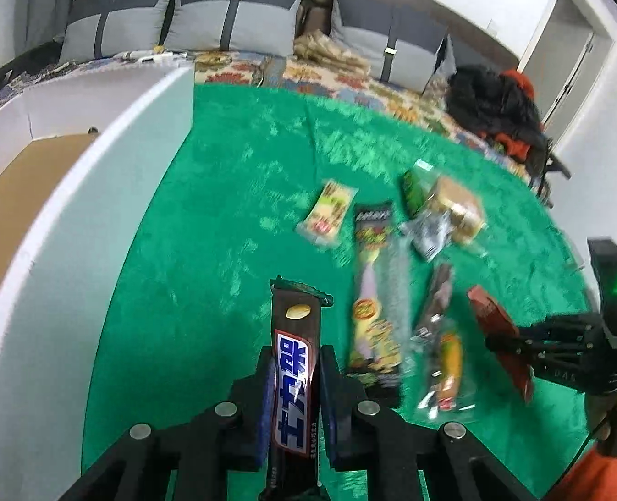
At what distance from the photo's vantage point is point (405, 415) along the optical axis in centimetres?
18.2

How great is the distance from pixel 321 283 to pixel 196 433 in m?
0.188

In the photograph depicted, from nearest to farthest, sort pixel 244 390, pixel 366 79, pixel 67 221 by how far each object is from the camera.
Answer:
pixel 244 390
pixel 67 221
pixel 366 79

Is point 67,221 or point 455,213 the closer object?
point 67,221

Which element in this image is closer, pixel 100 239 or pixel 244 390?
pixel 244 390

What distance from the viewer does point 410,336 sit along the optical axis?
222mm

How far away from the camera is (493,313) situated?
0.736 feet

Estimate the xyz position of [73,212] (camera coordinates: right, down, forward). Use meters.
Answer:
(-0.130, -0.026, 0.117)

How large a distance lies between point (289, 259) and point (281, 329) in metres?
0.140

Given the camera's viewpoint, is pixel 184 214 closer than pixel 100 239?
No

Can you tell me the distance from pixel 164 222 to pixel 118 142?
0.100 metres

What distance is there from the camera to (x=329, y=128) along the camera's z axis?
0.442m

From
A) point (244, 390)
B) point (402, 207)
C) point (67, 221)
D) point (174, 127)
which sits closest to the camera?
point (244, 390)

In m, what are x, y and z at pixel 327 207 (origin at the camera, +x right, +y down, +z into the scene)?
(0.019, -0.043, 0.279)

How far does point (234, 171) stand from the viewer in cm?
31.0

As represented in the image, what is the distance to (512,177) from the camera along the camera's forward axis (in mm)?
646

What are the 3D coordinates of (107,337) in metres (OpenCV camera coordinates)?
(-0.147, 0.060, 0.162)

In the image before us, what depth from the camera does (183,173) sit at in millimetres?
289

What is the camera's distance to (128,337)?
0.167 meters

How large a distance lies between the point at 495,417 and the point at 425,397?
10.0 cm

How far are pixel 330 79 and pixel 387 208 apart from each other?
84.8 cm

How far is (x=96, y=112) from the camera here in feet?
0.931

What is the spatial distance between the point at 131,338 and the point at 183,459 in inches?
6.03
